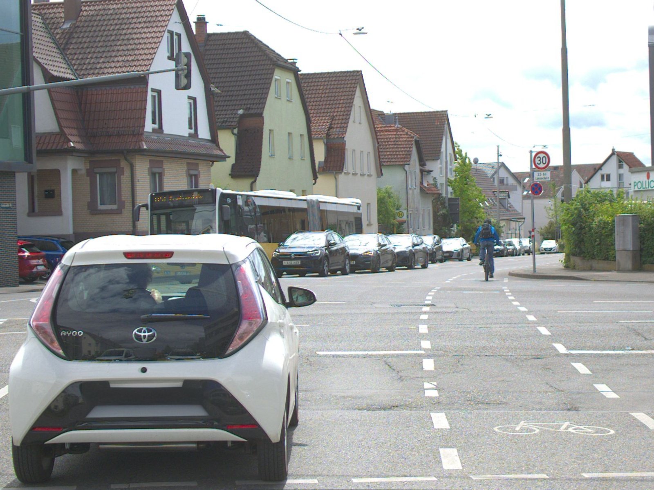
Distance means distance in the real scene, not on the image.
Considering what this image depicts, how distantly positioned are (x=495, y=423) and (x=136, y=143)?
1658 inches

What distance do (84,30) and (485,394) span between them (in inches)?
1772

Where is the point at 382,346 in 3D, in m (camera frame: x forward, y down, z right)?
(17.24, 1.24, 0.68)

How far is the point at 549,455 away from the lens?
31.1 ft

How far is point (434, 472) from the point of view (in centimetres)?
880

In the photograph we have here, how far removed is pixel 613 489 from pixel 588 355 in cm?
849

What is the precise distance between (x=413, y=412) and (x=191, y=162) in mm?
44934

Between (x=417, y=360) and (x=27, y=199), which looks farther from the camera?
(x=27, y=199)

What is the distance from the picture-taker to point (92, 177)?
52.9 metres

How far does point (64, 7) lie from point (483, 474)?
50975mm

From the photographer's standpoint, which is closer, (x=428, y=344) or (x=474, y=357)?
(x=474, y=357)

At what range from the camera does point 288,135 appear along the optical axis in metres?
67.9

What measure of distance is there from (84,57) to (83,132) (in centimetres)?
439

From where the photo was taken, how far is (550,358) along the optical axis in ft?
52.8

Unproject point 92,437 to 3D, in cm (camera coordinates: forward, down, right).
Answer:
(762, 104, -127)

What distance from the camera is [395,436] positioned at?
10278 mm

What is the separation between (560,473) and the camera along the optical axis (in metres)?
8.80

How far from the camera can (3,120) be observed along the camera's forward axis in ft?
138

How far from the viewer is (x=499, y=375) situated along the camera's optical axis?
1447 centimetres

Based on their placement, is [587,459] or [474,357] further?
[474,357]

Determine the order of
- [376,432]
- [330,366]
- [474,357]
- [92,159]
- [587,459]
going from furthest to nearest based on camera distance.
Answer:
[92,159] → [474,357] → [330,366] → [376,432] → [587,459]

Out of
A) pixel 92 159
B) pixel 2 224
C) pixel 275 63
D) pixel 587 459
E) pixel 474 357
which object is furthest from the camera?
pixel 275 63

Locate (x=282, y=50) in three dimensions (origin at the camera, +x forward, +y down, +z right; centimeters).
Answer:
(7011, -966, -223)
